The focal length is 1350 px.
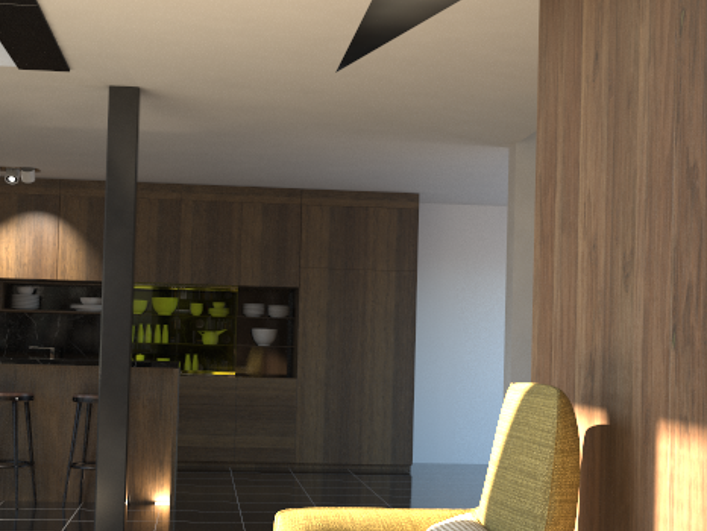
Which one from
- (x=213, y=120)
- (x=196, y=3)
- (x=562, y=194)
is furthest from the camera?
(x=213, y=120)

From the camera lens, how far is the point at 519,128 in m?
9.12

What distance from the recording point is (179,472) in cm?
1215

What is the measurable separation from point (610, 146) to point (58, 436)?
6.61 meters

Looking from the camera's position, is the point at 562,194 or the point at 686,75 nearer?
the point at 686,75

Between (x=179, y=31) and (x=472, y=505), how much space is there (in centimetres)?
502

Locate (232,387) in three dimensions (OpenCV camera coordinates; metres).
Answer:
(-1.15, 1.17, 12.81)

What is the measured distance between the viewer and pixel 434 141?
387 inches

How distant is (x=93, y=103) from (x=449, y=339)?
6234mm

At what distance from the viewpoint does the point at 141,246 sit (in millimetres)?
12787

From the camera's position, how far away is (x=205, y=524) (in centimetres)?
877

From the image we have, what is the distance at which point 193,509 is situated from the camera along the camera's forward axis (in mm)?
9550

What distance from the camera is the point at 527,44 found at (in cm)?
663

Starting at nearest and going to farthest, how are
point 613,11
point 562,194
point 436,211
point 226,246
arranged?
point 613,11 < point 562,194 < point 226,246 < point 436,211

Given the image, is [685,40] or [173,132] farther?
[173,132]

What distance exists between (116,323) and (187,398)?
4943 mm

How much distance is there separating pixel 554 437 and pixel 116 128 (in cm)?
487

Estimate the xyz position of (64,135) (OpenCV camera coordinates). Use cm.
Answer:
(-215, -96, 1002)

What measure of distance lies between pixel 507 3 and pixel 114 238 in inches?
122

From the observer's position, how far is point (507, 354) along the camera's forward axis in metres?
9.83

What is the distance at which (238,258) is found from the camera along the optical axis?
42.3ft

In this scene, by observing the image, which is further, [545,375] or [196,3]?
[196,3]

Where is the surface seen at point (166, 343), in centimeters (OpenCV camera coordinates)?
(-184, 77, 1317)
